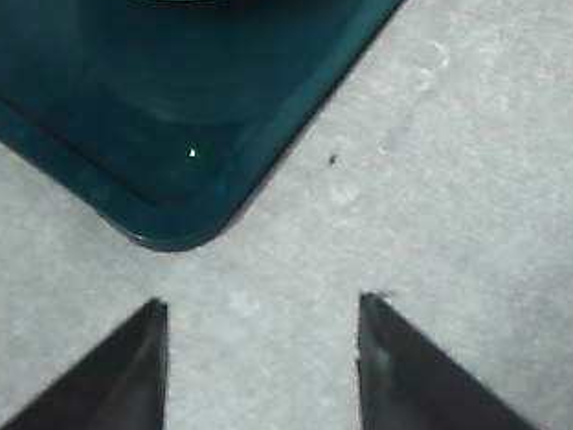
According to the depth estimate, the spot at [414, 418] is 9 cm from the camera.
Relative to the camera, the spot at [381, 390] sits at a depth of 11 cm.
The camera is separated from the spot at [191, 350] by 28 cm.
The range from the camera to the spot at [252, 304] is 28 cm.
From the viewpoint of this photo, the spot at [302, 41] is 31 cm away.
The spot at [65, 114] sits 30 cm from the camera.
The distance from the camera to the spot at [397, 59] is 31 cm.
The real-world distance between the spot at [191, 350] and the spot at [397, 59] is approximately 13 cm.
